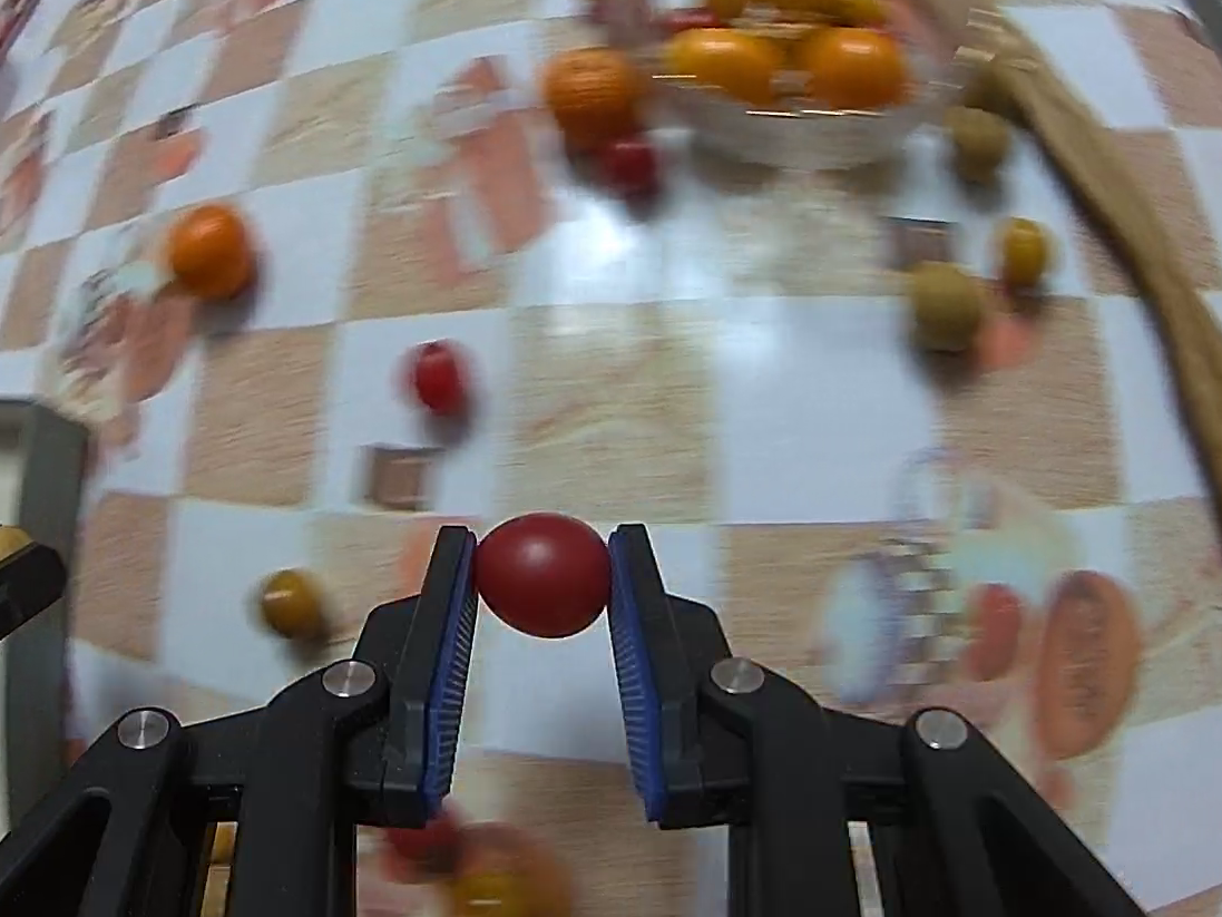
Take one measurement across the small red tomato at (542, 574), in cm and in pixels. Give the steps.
True span ~ 2.2 cm
Endpoints: (542, 513), (542, 637)
Apparent span = 637 - 513 = 124 px
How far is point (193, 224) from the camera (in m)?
0.228
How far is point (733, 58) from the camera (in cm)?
18.3
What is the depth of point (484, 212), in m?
0.227
